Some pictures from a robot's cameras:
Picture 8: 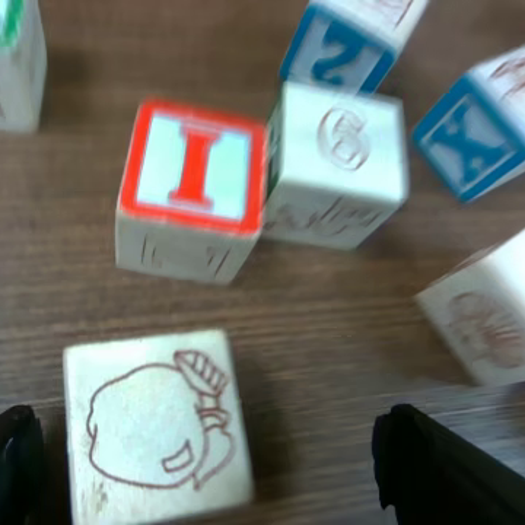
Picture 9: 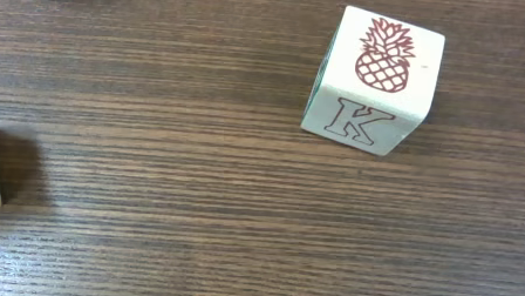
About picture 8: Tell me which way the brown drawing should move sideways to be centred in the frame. right
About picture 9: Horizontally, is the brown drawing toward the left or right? right
